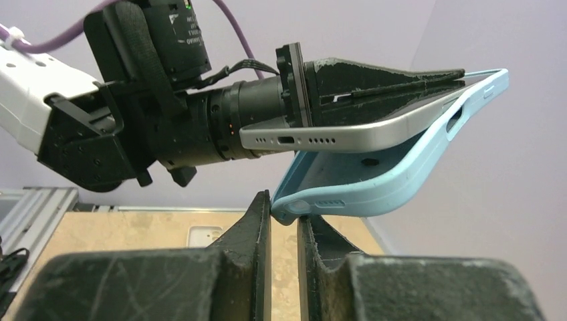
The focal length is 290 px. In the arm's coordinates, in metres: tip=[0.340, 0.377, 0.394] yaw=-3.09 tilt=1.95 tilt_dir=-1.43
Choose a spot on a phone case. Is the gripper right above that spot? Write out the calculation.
Phone case: at (381, 184)
Where the gripper would land: below the picture
Gap right in the picture ≈ 0.016 m
Gap up in the picture ≈ -0.054 m, after correcting for the viewing angle (in raw pixels, the point is above the landing spot)
Picture right, in the arm's axes = (cos(yaw), sin(yaw)) = (cos(-3.09), sin(-3.09)) = (-0.999, -0.052)
Picture up, in the arm's axes = (-sin(yaw), cos(yaw)) = (0.052, -0.999)
Move = gap right * picture right + gap up * picture up = 0.016 * (-0.999, -0.052) + (-0.054) * (0.052, -0.999) = (-0.019, 0.053) m
New position = tip + move = (0.340, 0.377) + (-0.019, 0.053) = (0.321, 0.430) m
Length of the move = sqrt((-0.019)^2 + 0.053^2) = 0.056 m
Lined up (within 0.02 m)? 0.056 >= 0.02, so no
